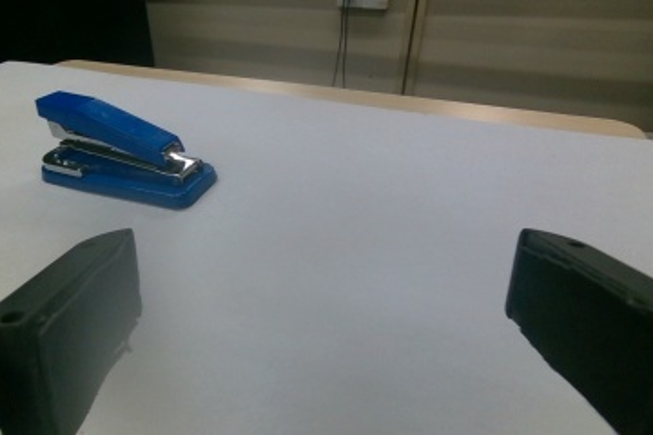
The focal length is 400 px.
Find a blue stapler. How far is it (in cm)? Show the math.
Location: (116, 158)
Edges: (114, 196), (131, 115)
Size in the image = √((131 − 114)² + (196 − 115)²) = 83 px
True size ≈ 5.8 cm
Distance = focal length × true size ÷ size in the image = 400 × 5.8 ÷ 83 = 28.0 cm
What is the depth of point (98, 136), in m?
0.272
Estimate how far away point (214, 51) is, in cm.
152.1
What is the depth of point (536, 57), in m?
1.224
